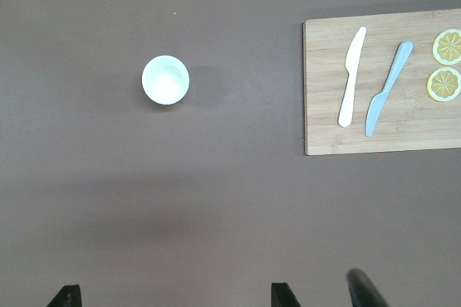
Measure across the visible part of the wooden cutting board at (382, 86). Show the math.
Physical span ≈ 23.7 cm
Opposite edges: (379, 15), (386, 150)
Span in the image = sqrt((386 - 379)^2 + (150 - 15)^2) = 135 px
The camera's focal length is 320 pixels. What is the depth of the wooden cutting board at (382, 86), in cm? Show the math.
Distance from the camera = focal length * physical span / span in the image = 320 * 23.7 / 135 = 56.2 cm
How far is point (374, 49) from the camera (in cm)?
55.7
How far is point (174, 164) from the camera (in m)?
0.614
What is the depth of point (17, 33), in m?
0.591
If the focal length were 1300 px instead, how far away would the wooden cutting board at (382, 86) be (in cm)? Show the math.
Distance from the camera = focal length * physical span / span in the image = 1300 * 23.7 / 135 = 228.2 cm
